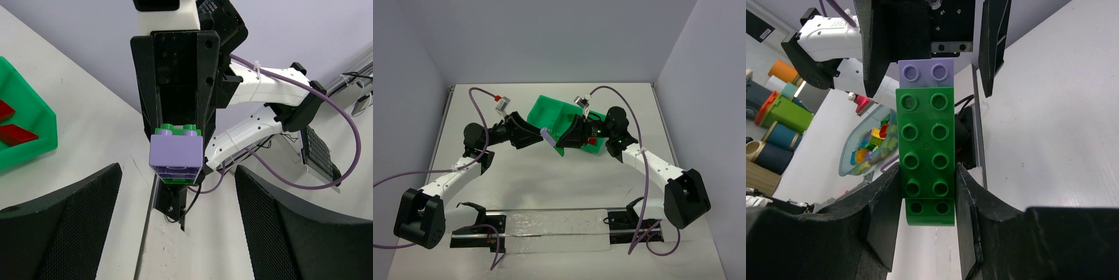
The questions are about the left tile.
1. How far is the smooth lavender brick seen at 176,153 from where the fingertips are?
0.018m
